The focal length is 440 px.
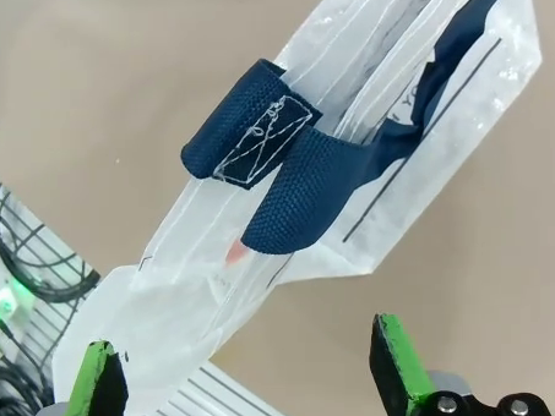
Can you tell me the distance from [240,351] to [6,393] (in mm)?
614

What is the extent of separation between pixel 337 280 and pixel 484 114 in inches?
7.85

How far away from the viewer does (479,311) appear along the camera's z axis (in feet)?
1.216

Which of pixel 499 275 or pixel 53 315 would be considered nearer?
pixel 499 275

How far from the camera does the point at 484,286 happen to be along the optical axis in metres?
0.367

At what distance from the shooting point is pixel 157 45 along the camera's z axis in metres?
0.412

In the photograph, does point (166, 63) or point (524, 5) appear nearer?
point (524, 5)

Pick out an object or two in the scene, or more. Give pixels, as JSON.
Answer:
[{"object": "bag", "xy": [403, 93]}]

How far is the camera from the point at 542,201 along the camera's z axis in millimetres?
342

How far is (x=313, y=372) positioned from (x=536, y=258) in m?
0.243

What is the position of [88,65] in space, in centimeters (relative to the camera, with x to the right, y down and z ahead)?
(-19.6, -14.9, 41.6)

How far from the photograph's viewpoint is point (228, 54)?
401mm

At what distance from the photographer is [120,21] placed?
0.408 meters

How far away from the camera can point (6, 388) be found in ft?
2.324

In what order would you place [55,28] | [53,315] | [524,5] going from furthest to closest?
[53,315], [55,28], [524,5]

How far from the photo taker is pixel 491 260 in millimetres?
362

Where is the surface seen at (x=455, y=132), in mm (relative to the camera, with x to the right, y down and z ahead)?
(147, -65, 347)

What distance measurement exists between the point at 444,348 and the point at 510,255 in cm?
10.8
